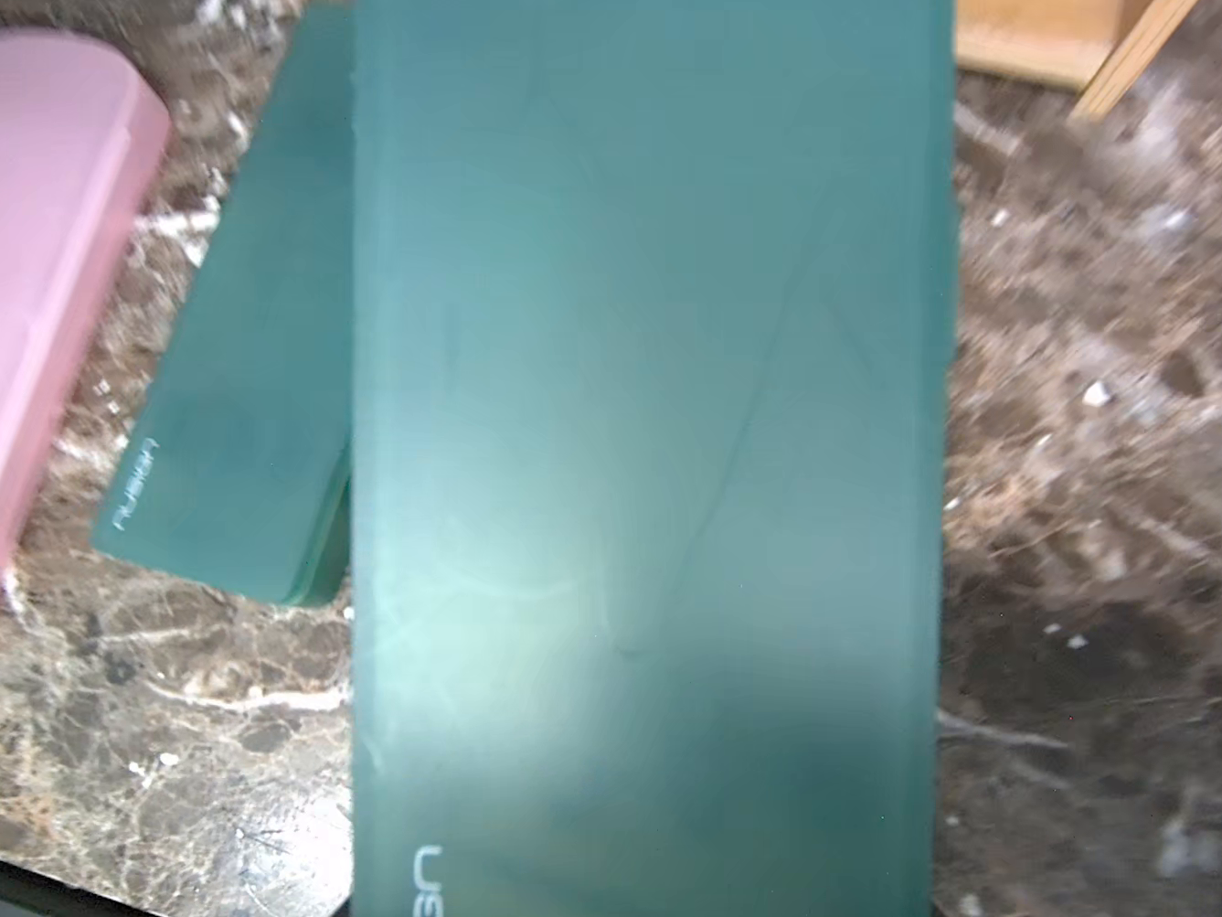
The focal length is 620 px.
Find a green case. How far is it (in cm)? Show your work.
Location: (657, 226)
Edge pixels: (354, 527), (939, 531)
Size in pixels = √((939 − 354)² + (531 − 527)²) = 585 px
Real size ≈ 6.5 cm
Distance = focal length × real size ÷ size in pixels = 620 × 6.5 ÷ 585 = 6.9 cm
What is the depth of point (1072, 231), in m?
0.214
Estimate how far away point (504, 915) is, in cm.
6.3
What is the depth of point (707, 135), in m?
0.071
